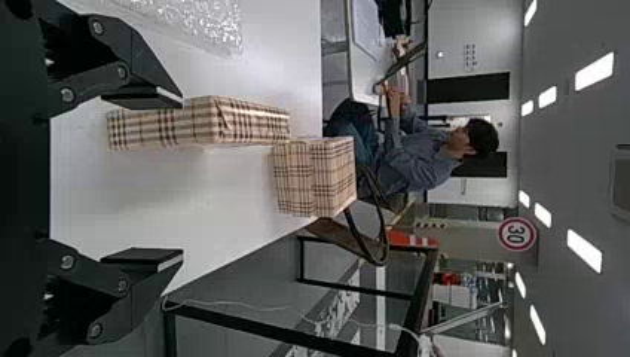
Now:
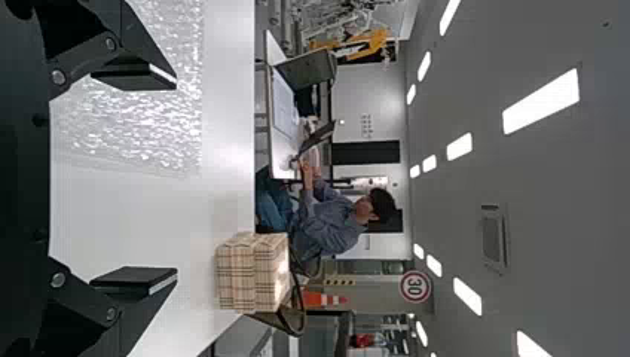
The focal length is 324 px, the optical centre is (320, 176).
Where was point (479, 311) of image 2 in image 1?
[597, 268]
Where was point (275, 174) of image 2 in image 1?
[356, 97]
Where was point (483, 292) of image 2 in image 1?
[606, 247]
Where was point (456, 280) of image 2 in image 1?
[571, 232]
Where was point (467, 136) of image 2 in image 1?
[607, 57]
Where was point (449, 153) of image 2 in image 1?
[578, 82]
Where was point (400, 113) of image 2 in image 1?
[513, 40]
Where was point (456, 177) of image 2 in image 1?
[584, 112]
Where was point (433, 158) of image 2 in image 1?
[553, 90]
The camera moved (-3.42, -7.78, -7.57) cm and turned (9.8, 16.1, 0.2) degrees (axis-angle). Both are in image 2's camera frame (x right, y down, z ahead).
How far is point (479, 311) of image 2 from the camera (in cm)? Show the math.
Same point in image 1: (597, 268)
Lens distortion: small
Without the rotation = (597, 268) rotated by (-9.8, -16.1, -0.2) degrees = (478, 309)
Parallax in y = 309 - 311 = -2 px, too small to triangulate
Depth by eye: about 471.1 cm
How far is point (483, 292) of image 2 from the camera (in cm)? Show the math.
Same point in image 1: (606, 247)
Lens distortion: small
Without the rotation = (606, 247) rotated by (-9.8, -16.1, -0.2) degrees = (482, 289)
Parallax in y = 289 - 292 = -3 px, too small to triangulate
Depth by eye: about 455.0 cm
